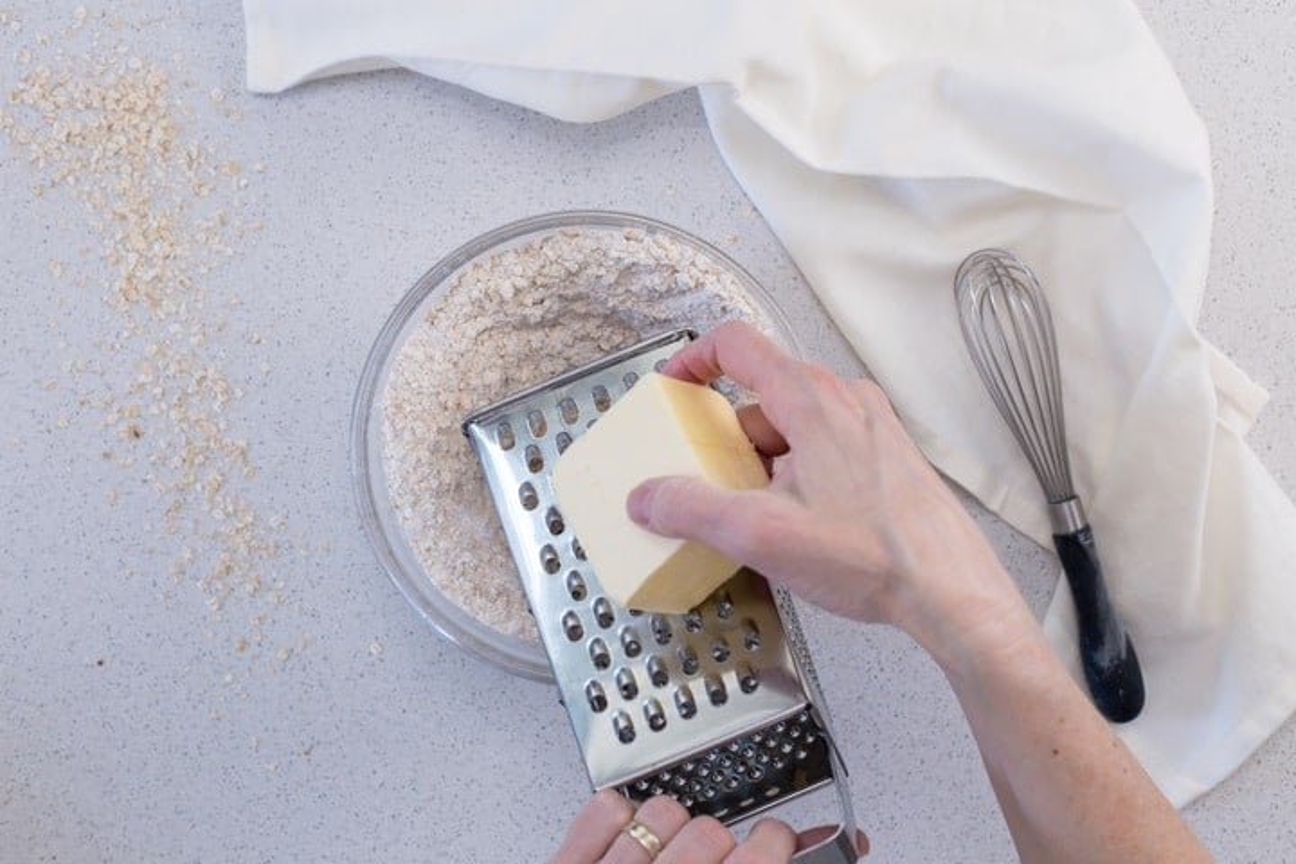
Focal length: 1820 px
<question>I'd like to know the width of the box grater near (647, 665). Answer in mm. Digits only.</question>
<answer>107</answer>
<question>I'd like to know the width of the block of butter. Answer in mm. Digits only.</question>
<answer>89</answer>
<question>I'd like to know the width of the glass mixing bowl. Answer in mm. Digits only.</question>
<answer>213</answer>
